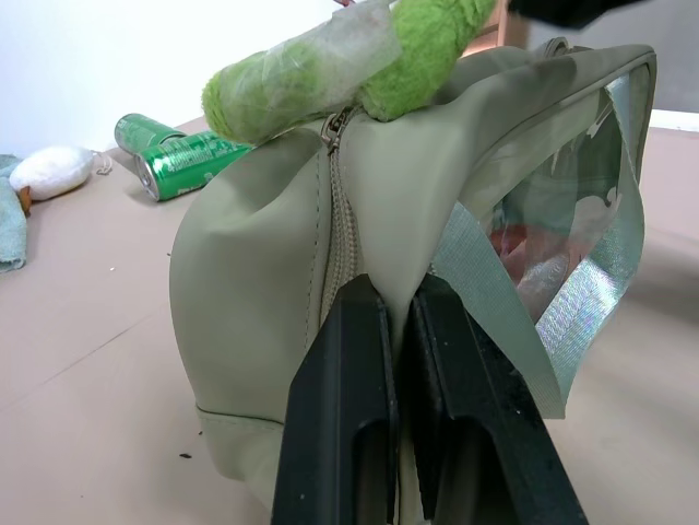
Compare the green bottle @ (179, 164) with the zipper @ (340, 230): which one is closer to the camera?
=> the zipper
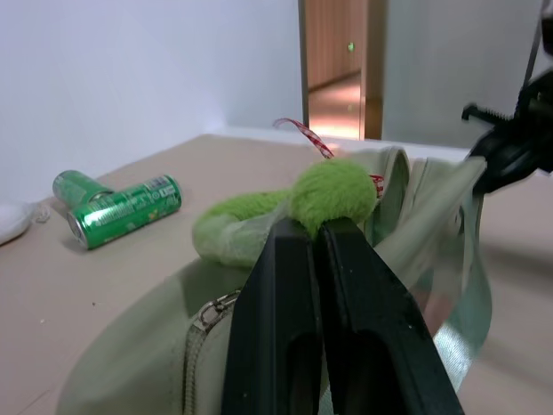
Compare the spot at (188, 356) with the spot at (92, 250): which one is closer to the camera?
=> the spot at (188, 356)
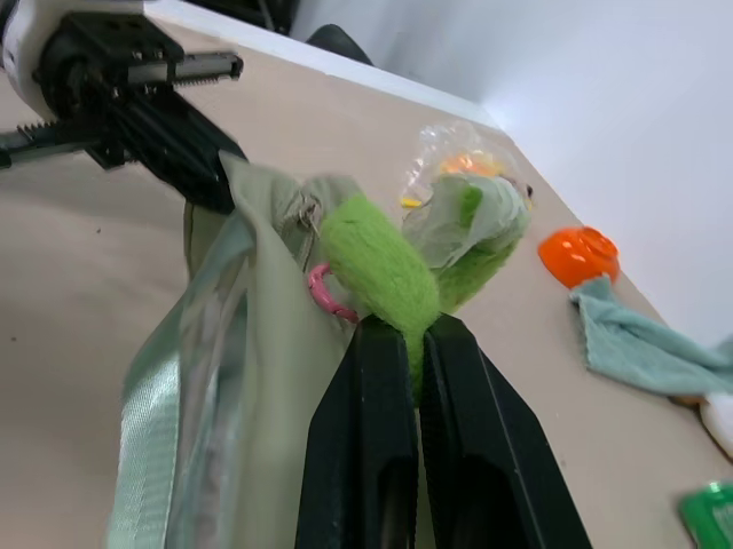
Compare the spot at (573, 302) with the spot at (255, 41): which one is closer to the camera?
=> the spot at (573, 302)
